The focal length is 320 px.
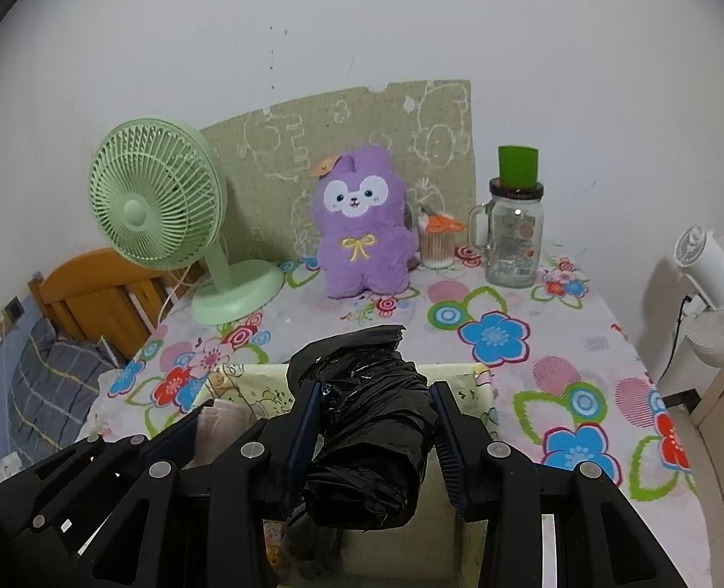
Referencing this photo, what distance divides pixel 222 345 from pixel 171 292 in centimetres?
38.7

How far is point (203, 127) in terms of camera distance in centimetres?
45.1

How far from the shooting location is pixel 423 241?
0.448 m

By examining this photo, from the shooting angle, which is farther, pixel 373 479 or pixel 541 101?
pixel 541 101

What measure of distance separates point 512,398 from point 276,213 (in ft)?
1.542

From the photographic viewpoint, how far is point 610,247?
1.542ft

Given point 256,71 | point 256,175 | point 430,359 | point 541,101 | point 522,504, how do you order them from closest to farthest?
point 522,504
point 430,359
point 541,101
point 256,71
point 256,175

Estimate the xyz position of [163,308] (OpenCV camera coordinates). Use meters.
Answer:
(-0.474, 0.029, 0.647)

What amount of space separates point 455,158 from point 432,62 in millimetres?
160

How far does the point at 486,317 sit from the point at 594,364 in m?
0.144

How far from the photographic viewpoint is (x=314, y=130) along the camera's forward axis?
0.448m

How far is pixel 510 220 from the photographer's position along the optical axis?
1.141 feet

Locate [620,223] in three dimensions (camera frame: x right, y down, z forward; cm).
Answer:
(48.7, -14.3, 43.9)

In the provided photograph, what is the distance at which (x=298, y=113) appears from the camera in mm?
433

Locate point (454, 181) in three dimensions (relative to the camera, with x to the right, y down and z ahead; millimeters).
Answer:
(146, -182, 467)

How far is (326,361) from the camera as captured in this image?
126 mm

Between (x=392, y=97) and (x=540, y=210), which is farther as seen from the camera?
(x=392, y=97)

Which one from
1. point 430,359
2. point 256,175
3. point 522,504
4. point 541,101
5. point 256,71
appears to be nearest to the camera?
point 522,504

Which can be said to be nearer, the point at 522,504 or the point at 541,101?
the point at 522,504

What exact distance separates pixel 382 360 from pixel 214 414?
0.257ft

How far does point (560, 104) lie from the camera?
0.358 meters

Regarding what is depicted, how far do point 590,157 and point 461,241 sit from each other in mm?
287

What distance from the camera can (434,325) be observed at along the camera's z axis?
0.362m
